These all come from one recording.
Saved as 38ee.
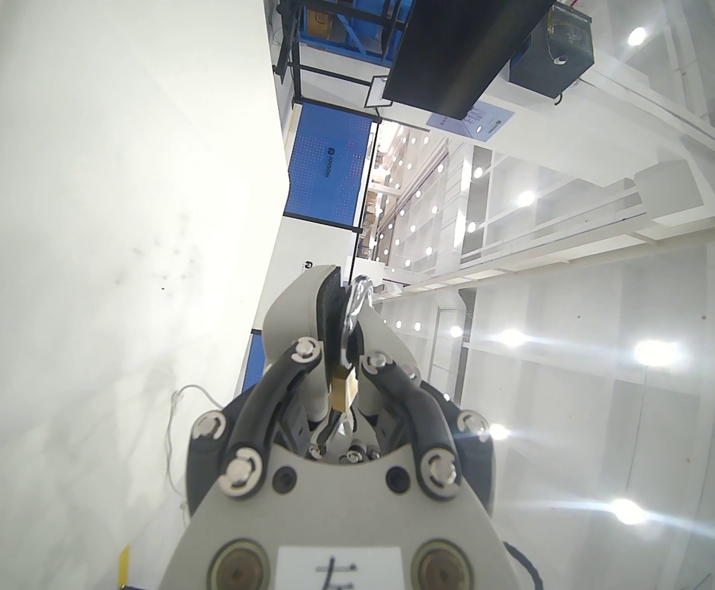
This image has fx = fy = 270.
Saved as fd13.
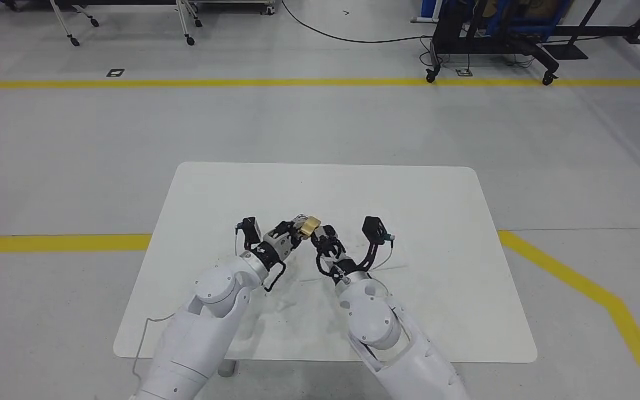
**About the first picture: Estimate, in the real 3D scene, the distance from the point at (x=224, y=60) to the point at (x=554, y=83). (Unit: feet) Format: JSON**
{"value_ft": 13.3}

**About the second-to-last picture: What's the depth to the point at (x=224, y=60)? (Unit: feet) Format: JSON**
{"value_ft": 0.7}

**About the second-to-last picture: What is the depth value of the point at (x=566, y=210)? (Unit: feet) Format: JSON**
{"value_ft": 20.1}

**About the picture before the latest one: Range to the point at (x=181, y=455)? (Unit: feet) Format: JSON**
{"value_ft": 1.2}

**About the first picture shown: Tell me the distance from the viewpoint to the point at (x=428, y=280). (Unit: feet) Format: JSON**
{"value_ft": 27.0}

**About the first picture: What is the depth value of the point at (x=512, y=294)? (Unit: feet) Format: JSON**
{"value_ft": 25.7}

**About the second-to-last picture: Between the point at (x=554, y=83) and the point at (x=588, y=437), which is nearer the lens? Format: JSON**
{"value": "point at (x=554, y=83)"}

